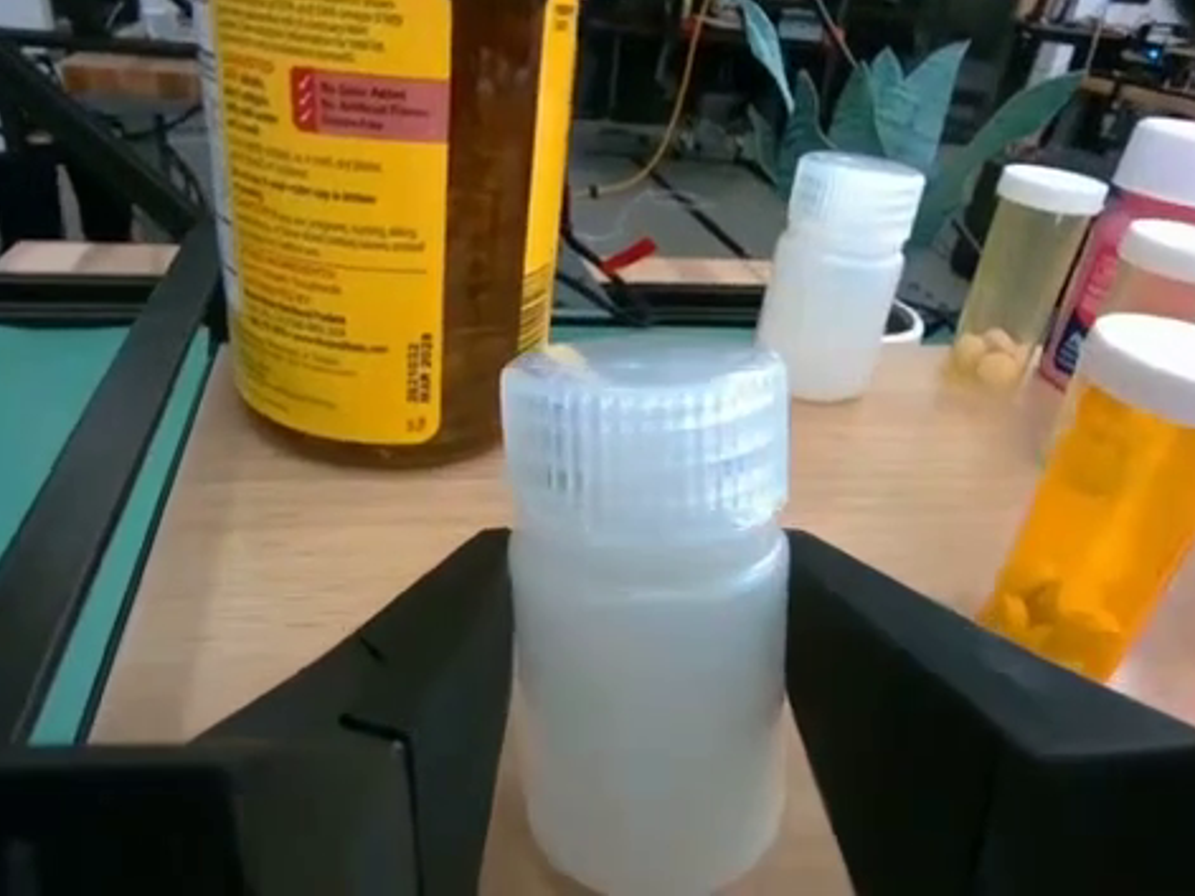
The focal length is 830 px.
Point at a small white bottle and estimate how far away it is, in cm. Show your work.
Pixel: (645, 567)
Endpoints: (516, 615), (785, 615)
Apparent span = 785 - 516 = 269 px
Physical span ≈ 3.0 cm
Depth = focal length · physical span / apparent span = 830 · 3.0 / 269 = 9.3 cm
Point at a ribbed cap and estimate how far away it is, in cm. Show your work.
Pixel: (648, 445)
Endpoints: (506, 440), (785, 440)
Apparent span = 785 - 506 = 279 px
Physical span ≈ 3.0 cm
Depth = focal length · physical span / apparent span = 830 · 3.0 / 279 = 8.9 cm
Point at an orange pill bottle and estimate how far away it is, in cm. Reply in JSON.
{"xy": [1135, 493], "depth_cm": 12.1}
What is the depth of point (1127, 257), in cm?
18.0
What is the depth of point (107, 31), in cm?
136.8
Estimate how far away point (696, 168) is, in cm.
395.3
